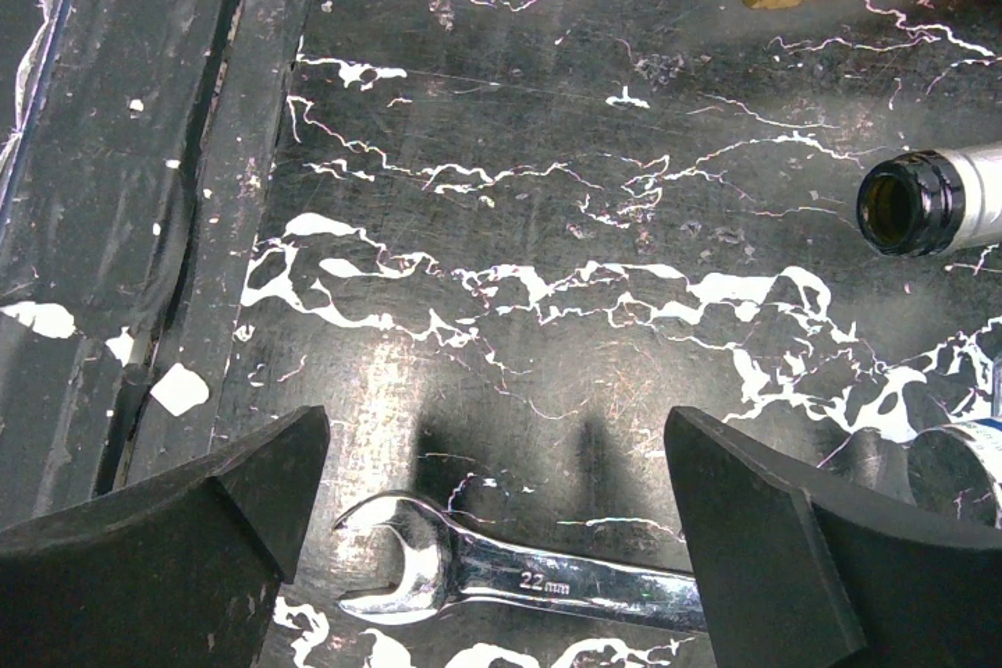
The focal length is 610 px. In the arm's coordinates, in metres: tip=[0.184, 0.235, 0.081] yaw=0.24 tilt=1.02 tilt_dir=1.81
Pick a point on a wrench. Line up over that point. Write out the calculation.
Wrench: at (462, 567)
Where the gripper would land: (496, 422)
Error right in the picture ≈ -0.012 m
Error up in the picture ≈ -0.049 m
Picture right, in the arm's axes = (cos(yaw), sin(yaw)) = (cos(0.24), sin(0.24)) = (0.971, 0.238)
Picture up, in the arm's axes = (-sin(yaw), cos(yaw)) = (-0.238, 0.971)
Move = error right * picture right + error up * picture up = -0.012 * (0.971, 0.238) + (-0.049) * (-0.238, 0.971) = (0.000, -0.050) m
Target = tip + move = (0.184, 0.235) + (0.000, -0.050) = (0.184, 0.185) m
Distance to move = sqrt(0.000^2 + (-0.050)^2) = 0.050 m
Lined up already (within 0.02 m)? 0.050 >= 0.02, so no
